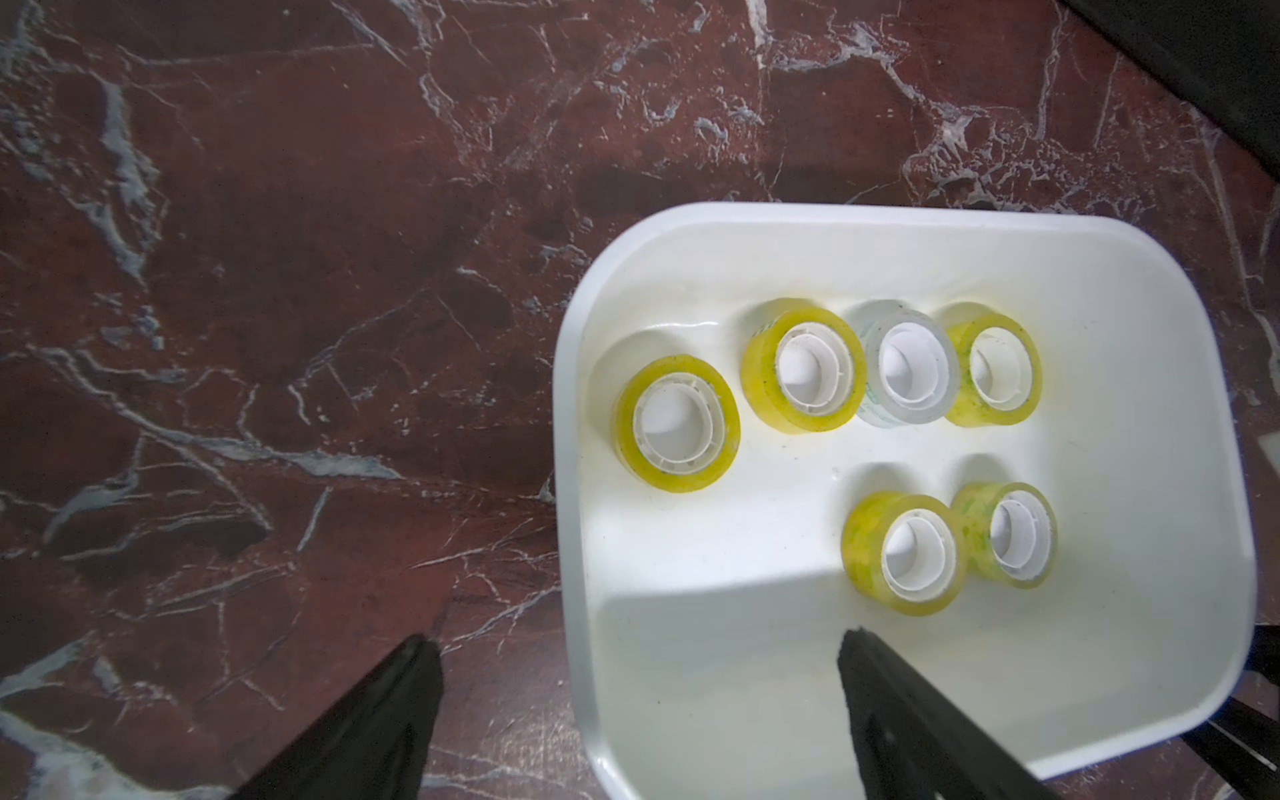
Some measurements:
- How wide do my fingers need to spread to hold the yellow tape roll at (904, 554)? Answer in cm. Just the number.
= 5.1
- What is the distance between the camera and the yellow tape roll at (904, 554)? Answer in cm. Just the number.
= 20.3
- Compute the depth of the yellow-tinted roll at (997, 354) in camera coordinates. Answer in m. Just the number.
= 0.209
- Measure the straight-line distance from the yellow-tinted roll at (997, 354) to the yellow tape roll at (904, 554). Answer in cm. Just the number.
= 9.7
